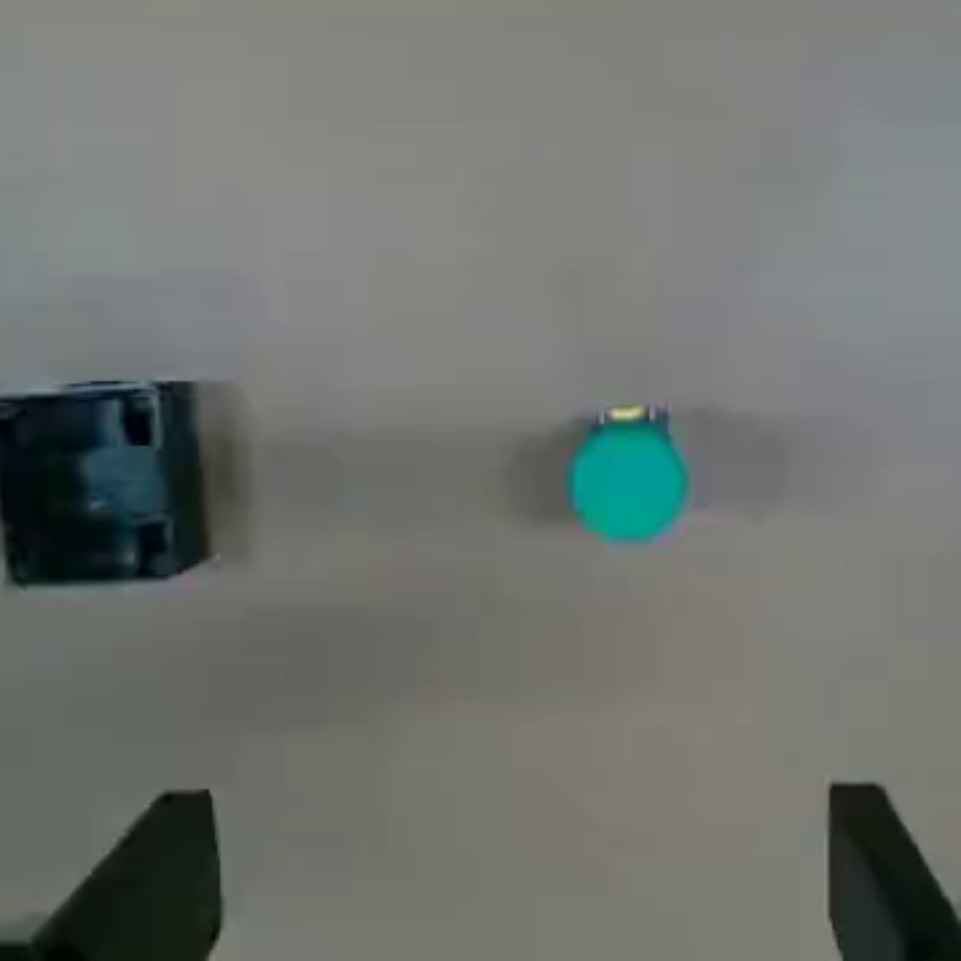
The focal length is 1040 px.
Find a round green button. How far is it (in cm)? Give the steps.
Pixel: (629, 471)
Opposite edges: (570, 481), (685, 481)
Span in pixels = 685 - 570 = 115 px
Physical span: about 3.8 cm
Distance = focal length * physical span / span in pixels = 1040 * 3.8 / 115 = 34.4 cm
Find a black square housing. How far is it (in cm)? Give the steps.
Pixel: (97, 463)
Opposite edges: (90, 382), (105, 580)
Span in pixels = sqrt((105 - 90)^2 + (580 - 382)^2) = 199 px
Physical span: about 7.8 cm
Distance = focal length * physical span / span in pixels = 1040 * 7.8 / 199 = 40.8 cm
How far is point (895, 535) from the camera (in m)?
0.407
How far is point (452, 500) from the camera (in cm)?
42.1
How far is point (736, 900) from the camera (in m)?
0.423
